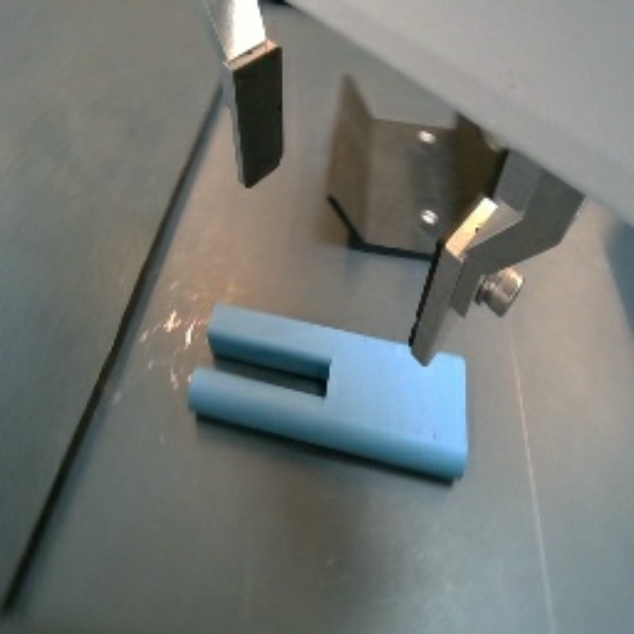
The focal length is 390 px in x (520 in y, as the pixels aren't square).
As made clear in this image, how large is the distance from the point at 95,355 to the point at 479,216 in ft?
0.703

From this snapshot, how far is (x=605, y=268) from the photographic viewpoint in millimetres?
280

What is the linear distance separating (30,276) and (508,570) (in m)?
0.278

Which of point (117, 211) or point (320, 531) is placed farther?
point (117, 211)

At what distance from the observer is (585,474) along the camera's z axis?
212 mm

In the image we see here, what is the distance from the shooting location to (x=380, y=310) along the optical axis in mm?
261

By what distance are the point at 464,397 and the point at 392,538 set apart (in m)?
0.068

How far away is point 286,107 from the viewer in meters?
0.367

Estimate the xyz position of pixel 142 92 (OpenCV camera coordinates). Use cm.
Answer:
(-13.1, -13.3, 30.0)

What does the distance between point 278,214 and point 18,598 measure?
23.0 cm

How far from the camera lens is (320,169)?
0.327m

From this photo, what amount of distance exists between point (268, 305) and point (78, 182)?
0.135m

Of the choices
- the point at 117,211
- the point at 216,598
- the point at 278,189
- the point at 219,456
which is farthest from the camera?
the point at 278,189

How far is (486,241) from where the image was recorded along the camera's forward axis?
9.6 centimetres

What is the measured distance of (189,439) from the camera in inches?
8.62

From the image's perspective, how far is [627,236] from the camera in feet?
0.968

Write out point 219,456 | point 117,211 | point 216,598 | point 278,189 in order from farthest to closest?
point 278,189 → point 117,211 → point 219,456 → point 216,598

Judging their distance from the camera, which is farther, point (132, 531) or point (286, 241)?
point (286, 241)

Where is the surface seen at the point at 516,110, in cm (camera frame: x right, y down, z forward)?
(3.2, -2.5, 6.0)

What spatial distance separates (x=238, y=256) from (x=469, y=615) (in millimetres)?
213

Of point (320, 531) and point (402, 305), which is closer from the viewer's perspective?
point (320, 531)

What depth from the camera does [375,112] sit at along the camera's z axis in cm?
36.5

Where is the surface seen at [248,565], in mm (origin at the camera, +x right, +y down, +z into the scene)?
(-30, 91, 190)
